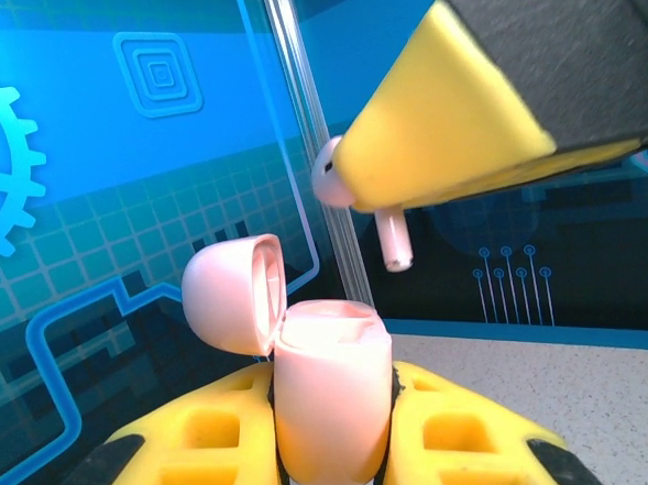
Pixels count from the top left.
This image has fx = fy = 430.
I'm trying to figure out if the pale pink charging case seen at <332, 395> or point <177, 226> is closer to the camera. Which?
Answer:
the pale pink charging case seen at <332, 395>
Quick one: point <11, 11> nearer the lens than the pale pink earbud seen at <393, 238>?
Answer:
no
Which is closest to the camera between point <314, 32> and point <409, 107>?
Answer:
point <409, 107>
